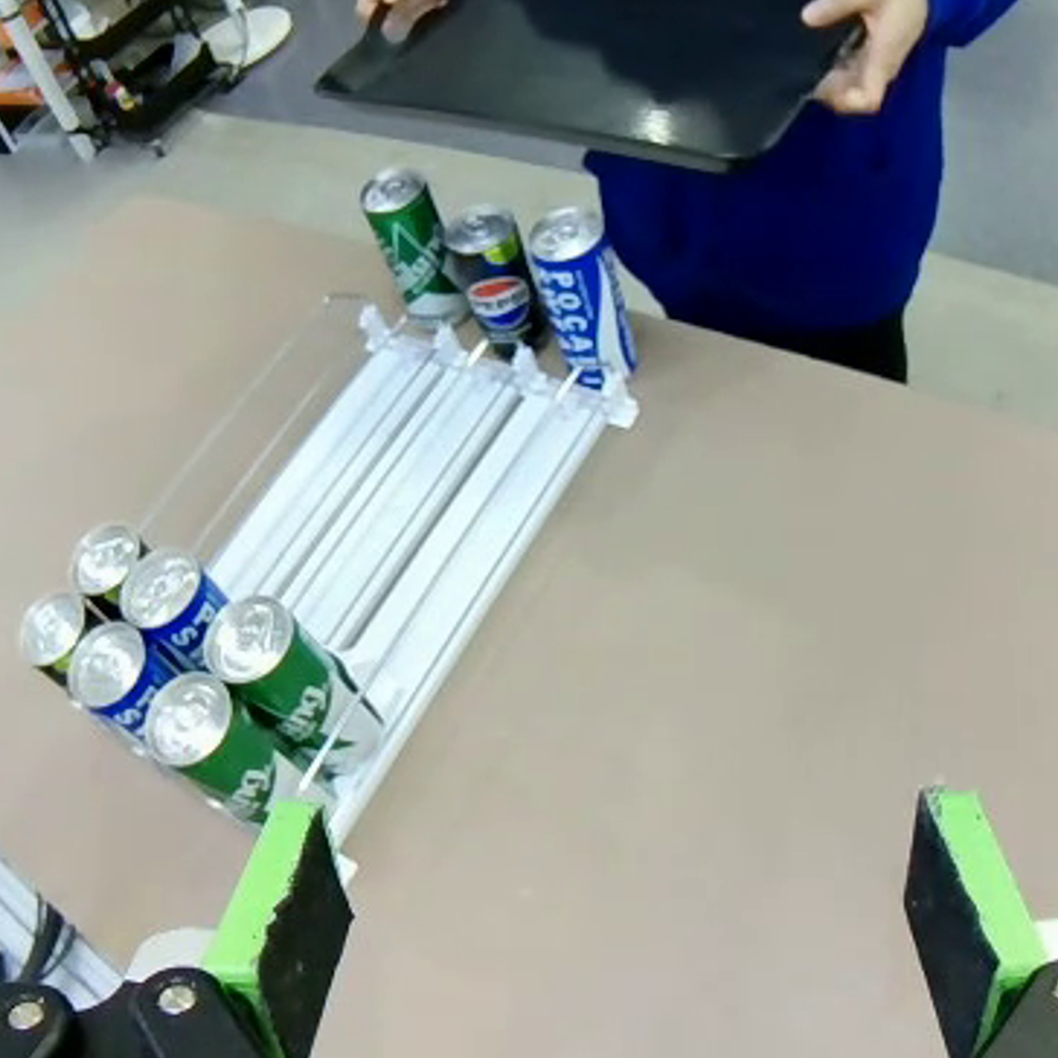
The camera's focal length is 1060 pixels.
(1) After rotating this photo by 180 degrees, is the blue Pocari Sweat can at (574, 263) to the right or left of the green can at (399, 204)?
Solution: left
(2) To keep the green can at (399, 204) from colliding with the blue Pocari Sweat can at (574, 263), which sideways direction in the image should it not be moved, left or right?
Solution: right
